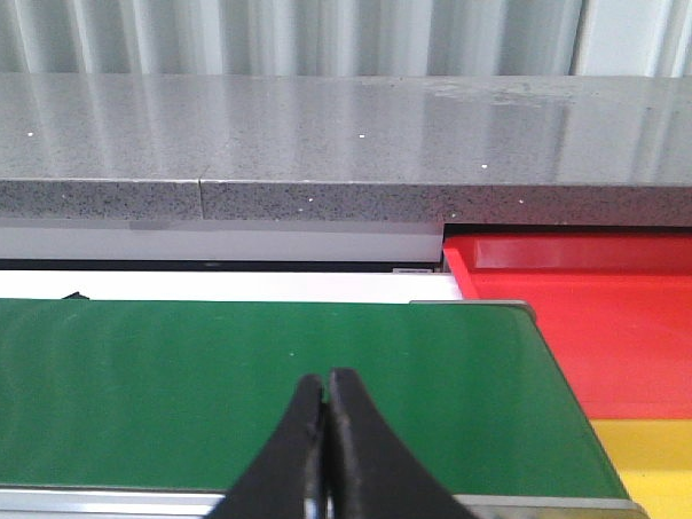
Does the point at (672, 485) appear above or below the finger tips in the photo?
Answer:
Below
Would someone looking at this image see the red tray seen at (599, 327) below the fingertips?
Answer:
No
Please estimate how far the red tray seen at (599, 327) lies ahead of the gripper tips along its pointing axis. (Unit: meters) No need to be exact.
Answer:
0.31 meters
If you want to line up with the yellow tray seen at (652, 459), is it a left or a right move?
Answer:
Right
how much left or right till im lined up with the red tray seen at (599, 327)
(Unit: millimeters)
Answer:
Right: 218 millimeters
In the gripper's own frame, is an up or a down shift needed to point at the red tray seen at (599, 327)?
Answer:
Down
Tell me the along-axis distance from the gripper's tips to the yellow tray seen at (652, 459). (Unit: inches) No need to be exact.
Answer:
7 inches
